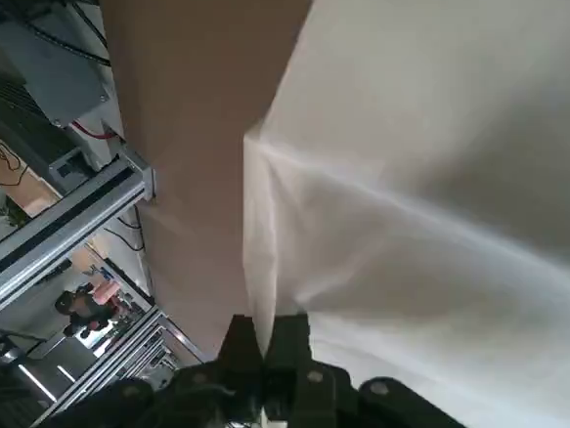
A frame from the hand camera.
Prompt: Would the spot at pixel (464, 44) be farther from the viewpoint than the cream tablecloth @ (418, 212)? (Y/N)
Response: N

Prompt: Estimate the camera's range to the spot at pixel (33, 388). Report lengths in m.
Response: around 3.209 meters

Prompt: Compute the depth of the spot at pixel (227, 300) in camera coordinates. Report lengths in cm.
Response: around 58.3 centimeters

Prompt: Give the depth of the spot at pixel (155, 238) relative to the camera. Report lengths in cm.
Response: around 63.0 centimeters

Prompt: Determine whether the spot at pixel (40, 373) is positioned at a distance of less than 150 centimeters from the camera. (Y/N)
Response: N

